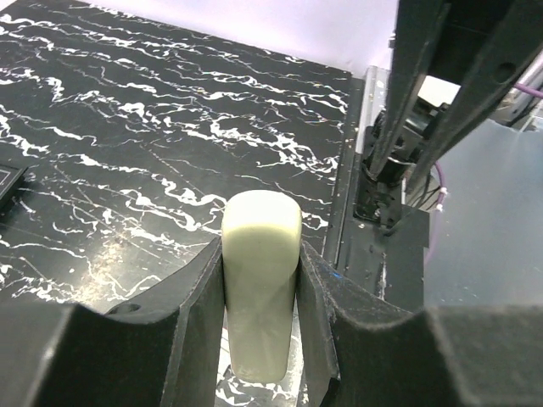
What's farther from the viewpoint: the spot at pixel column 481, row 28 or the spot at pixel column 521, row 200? Seen from the camera, of the spot at pixel column 481, row 28 and the spot at pixel column 521, row 200 the further one is the spot at pixel column 521, row 200.
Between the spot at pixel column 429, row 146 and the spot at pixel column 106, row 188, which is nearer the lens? Between the spot at pixel column 106, row 188 and the spot at pixel column 429, row 146, the lens is nearest to the spot at pixel column 429, row 146.
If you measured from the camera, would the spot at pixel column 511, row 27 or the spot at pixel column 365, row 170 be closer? Of the spot at pixel column 511, row 27 and the spot at pixel column 365, row 170, the one in front from the camera's view is the spot at pixel column 511, row 27.
